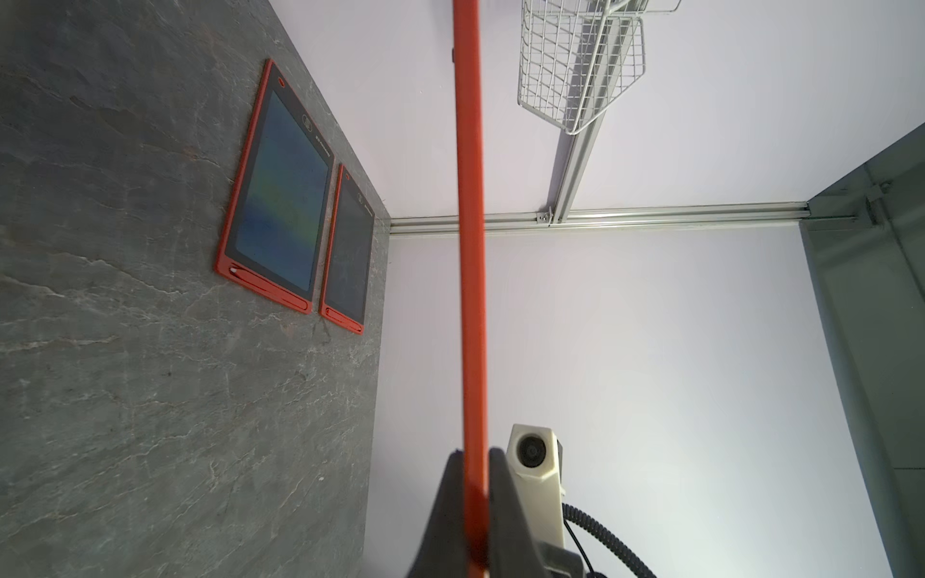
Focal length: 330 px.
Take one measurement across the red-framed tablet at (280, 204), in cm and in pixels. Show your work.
Real size ≈ 22.3 cm
Endpoints: (261, 294), (303, 106)
Size in pixels = √((303 - 261)² + (294 - 106)²) = 193 px
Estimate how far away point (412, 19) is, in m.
0.385
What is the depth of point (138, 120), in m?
0.211
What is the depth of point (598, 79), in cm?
41.7
